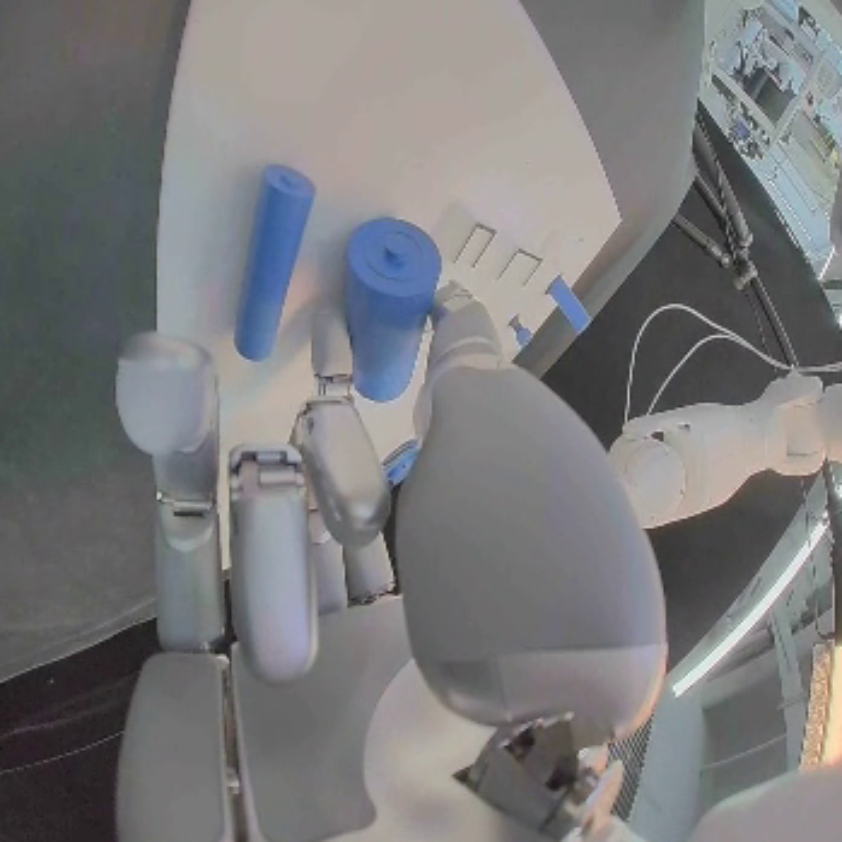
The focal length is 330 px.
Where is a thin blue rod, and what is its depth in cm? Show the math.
Position in the image: (273, 264)
Edges: (246, 359), (293, 169)
Size in pixels = √((293 − 246)² + (359 − 169)²) = 196 px
True size ≈ 4.8 cm
Distance from the camera = focal length × true size / size in pixels = 330 × 4.8 / 196 = 8.1 cm
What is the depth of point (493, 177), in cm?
12.5
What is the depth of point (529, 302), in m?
0.261
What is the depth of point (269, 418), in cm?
15.3
